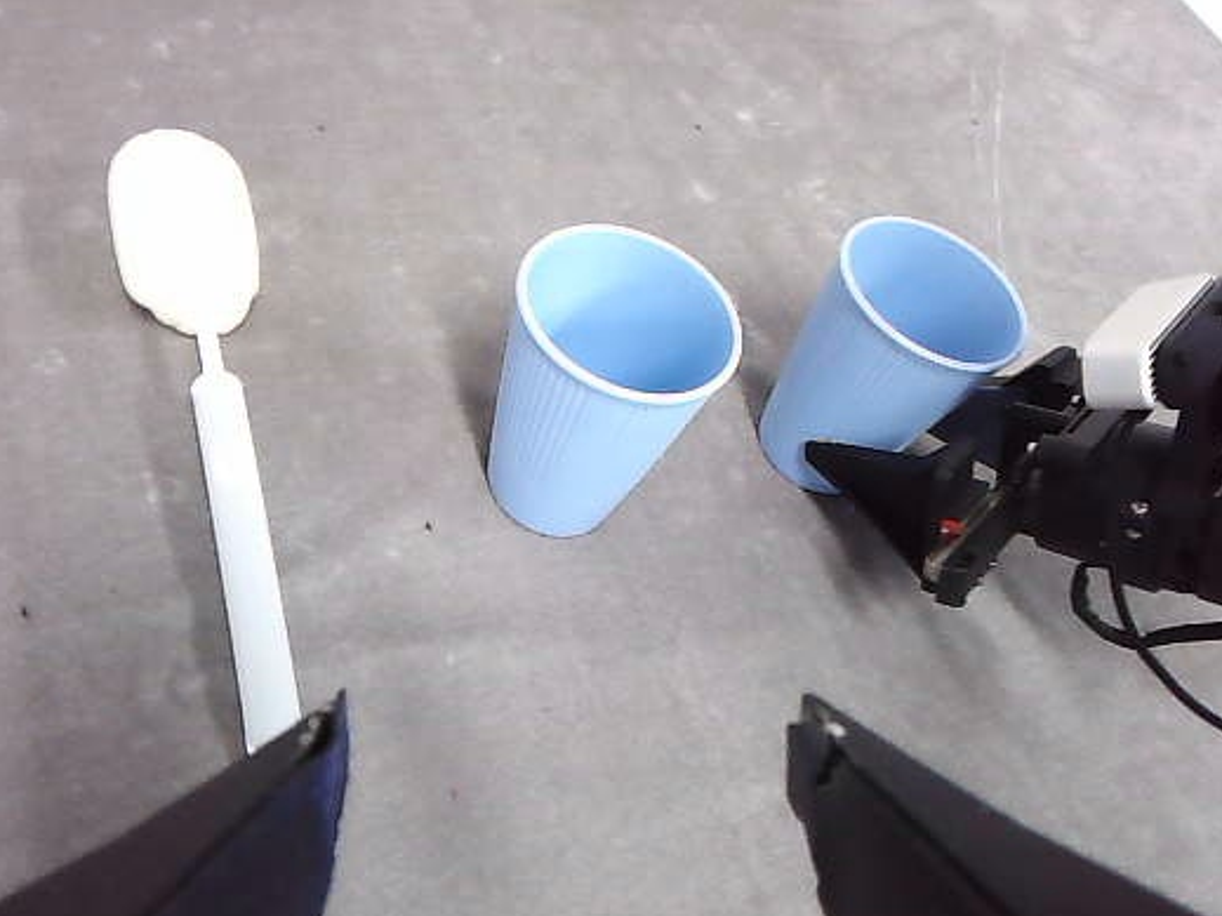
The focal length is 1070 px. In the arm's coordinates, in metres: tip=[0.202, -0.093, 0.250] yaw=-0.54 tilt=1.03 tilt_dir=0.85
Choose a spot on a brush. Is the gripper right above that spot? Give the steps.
Brush: at (236, 521)
Where the gripper would land: below the image
Offset right in the image ≈ -0.063 m
Offset up in the image ≈ 0.181 m
Image right, in the arm's axes = (cos(yaw), sin(yaw)) = (cos(-0.54), sin(-0.54)) = (0.858, -0.514)
Image up, in the arm's axes = (-sin(yaw), cos(yaw)) = (0.514, 0.858)
Move = offset right × image right + offset up × image up = -0.063 × (0.858, -0.514) + 0.181 × (0.514, 0.858) = (0.039, 0.188) m
Goal = tip + move = (0.202, -0.093) + (0.039, 0.188) = (0.241, 0.095) m
Distance to move = √(0.039² + 0.188²) = 0.192 m
Lined up (within 0.02 m)? 0.192 ≥ 0.02, so no
